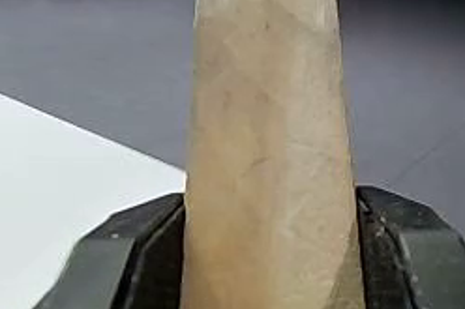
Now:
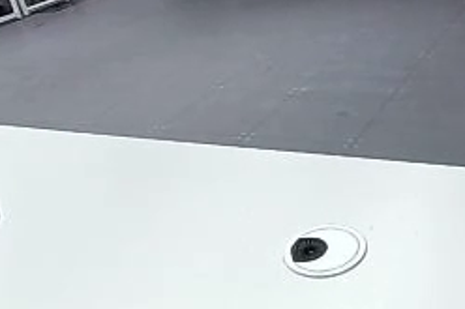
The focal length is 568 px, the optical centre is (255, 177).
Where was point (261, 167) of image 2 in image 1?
hidden
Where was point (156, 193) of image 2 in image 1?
hidden
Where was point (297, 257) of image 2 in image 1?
out of view
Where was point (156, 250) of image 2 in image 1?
hidden
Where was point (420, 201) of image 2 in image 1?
out of view
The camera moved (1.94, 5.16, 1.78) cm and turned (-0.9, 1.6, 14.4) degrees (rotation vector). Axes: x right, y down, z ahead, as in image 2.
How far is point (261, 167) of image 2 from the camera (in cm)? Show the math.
In image 1: hidden, so can't triangulate
Depth: about 52.9 cm
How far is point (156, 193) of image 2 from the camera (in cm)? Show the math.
In image 1: hidden, so can't triangulate
Depth: about 52.8 cm
